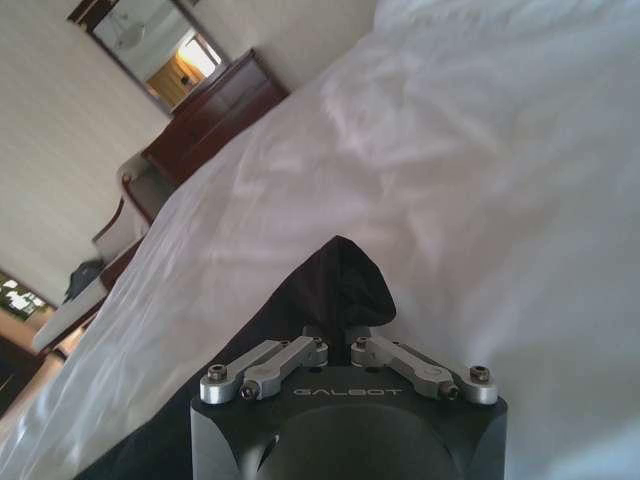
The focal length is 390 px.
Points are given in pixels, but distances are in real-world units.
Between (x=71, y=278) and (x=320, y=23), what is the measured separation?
319.0 cm

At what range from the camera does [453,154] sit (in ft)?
1.189

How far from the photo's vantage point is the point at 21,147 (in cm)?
331.9

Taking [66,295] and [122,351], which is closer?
[122,351]

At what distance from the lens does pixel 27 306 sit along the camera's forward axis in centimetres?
482.7

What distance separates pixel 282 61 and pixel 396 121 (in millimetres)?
3020

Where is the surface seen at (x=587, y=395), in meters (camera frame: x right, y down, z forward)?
(0.108, 0.060, 0.154)

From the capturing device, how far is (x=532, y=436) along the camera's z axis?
0.159 meters

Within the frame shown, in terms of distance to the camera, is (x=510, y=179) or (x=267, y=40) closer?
(x=510, y=179)

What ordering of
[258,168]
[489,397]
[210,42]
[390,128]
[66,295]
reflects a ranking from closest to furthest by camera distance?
1. [489,397]
2. [390,128]
3. [258,168]
4. [210,42]
5. [66,295]

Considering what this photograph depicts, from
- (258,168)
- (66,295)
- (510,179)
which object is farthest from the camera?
(66,295)

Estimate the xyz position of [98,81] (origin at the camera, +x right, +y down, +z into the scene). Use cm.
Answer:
(-175.6, -130.9, 314.3)

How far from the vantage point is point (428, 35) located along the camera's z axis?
2.337 feet

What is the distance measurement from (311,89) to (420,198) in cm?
94.3

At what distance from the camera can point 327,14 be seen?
305.4cm

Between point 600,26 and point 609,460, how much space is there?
0.375m

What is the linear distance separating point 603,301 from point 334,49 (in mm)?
3382

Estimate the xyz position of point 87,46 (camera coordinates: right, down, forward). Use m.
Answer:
(-1.779, -1.536, 3.029)

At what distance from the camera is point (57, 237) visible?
3.695 metres

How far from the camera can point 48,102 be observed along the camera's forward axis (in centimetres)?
318.2

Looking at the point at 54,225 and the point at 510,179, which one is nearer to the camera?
the point at 510,179

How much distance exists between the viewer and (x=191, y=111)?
113.96 inches

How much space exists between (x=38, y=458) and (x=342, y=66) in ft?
3.203
